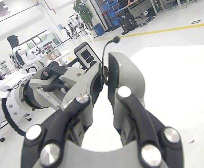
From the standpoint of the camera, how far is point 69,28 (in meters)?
6.024

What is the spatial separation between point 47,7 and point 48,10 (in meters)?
0.159

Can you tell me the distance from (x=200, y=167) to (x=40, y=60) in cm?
305.8

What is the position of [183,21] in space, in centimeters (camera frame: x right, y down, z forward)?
(161.1, -123.6, 243.4)

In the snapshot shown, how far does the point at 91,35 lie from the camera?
5.605m

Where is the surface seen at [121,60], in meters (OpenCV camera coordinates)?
(0.016, -0.021, 0.110)

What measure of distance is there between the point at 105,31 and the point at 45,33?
3.015 m

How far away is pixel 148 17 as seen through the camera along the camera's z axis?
145.75 inches

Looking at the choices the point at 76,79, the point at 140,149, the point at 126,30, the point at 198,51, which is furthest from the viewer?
the point at 126,30

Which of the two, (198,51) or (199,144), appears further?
(198,51)

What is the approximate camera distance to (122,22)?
3.832 meters

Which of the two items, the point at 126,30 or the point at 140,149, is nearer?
the point at 140,149

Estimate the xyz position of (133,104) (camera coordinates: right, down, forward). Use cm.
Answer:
(1.8, 1.1, 8.2)

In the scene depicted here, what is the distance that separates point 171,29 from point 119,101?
2942mm

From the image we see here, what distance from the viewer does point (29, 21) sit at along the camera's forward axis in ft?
19.288

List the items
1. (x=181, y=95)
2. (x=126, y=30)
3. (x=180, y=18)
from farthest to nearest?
(x=126, y=30) > (x=180, y=18) > (x=181, y=95)

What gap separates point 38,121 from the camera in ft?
7.876

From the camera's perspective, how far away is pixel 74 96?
0.306 feet

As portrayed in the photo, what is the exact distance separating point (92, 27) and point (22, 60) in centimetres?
332.1

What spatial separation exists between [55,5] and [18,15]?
1711 mm

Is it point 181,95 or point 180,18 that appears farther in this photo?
point 180,18

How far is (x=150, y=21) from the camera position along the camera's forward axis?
3.511 metres

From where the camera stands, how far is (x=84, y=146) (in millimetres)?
431
